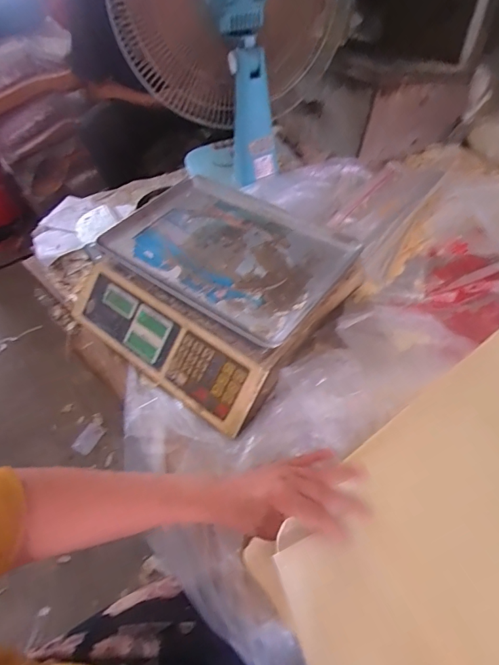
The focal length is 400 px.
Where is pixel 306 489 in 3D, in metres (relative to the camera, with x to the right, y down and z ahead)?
(0.057, 0.157, 0.407)

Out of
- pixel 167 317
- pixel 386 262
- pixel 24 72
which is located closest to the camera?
pixel 167 317

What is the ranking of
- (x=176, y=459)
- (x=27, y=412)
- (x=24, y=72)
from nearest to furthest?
(x=176, y=459) → (x=27, y=412) → (x=24, y=72)

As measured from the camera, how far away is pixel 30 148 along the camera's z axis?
139.3 cm

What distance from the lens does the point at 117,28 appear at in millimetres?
711

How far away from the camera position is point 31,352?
1.203m

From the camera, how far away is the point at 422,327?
58.9 centimetres

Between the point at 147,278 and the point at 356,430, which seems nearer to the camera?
the point at 356,430

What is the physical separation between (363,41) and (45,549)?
152.9cm

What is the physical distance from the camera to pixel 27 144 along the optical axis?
1.376m

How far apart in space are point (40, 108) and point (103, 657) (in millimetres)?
1467

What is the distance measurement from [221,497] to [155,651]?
17.4 centimetres

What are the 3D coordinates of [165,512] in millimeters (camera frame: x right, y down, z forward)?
(-84, 179, 401)

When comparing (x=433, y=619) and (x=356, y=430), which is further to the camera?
(x=356, y=430)

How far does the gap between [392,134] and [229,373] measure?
62.5 cm

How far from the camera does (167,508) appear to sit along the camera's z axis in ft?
1.317

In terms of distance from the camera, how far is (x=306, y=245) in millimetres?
590

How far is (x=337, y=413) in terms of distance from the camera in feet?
1.639

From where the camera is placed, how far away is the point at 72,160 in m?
1.481

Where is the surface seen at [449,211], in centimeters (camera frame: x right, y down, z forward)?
(35.5, -21.6, 72.4)

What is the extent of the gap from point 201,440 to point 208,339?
127 millimetres

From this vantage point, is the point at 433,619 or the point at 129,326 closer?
the point at 433,619

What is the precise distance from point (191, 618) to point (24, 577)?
57.6 cm
